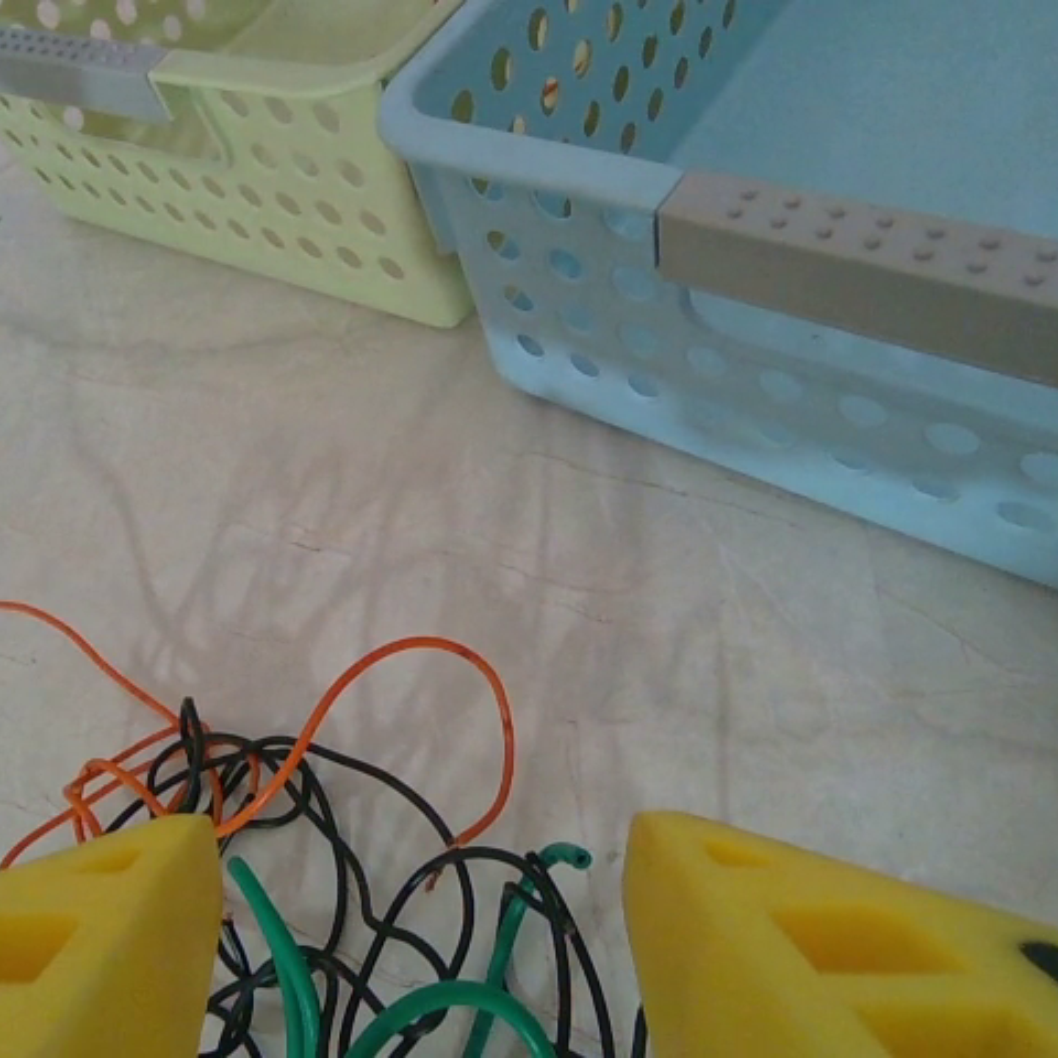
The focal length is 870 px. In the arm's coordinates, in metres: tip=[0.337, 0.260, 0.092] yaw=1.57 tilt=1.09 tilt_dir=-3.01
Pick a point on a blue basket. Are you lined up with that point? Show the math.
Blue basket: at (552, 120)
Where the gripper would land if lowered vertically: (523, 970)
Offset right in the image ≈ 0.029 m
Offset up in the image ≈ 0.171 m
Image right, in the arm's axes = (cos(yaw), sin(yaw)) = (cos(1.57), sin(1.57)) = (0.001, 1.000)
Image up, in the arm's axes = (-sin(yaw), cos(yaw)) = (-1.000, 0.001)
Move = offset right * image right + offset up * image up = 0.029 * (0.001, 1.000) + 0.171 * (-1.000, 0.001) = (-0.171, 0.029) m
Goal = tip + move = (0.337, 0.260) + (-0.171, 0.029) = (0.166, 0.289) m
Length of the move = sqrt((-0.171)^2 + 0.029^2) = 0.173 m
Lined up (within 0.02 m)? 0.173 >= 0.02, so no
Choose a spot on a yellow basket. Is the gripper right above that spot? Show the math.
Yellow basket: at (199, 126)
Where the gripper would land if lowered vertically: (523, 970)
Offset right in the image ≈ -0.057 m
Offset up in the image ≈ 0.183 m
Image right, in the arm's axes = (cos(yaw), sin(yaw)) = (cos(1.57), sin(1.57)) = (0.001, 1.000)
Image up, in the arm's axes = (-sin(yaw), cos(yaw)) = (-1.000, 0.001)
Move = offset right * image right + offset up * image up = -0.057 * (0.001, 1.000) + 0.183 * (-1.000, 0.001) = (-0.183, -0.057) m
Goal = tip + move = (0.337, 0.260) + (-0.183, -0.057) = (0.154, 0.203) m
Length of the move = sqrt((-0.183)^2 + (-0.057)^2) = 0.192 m
Lined up (within 0.02 m)? 0.192 >= 0.02, so no
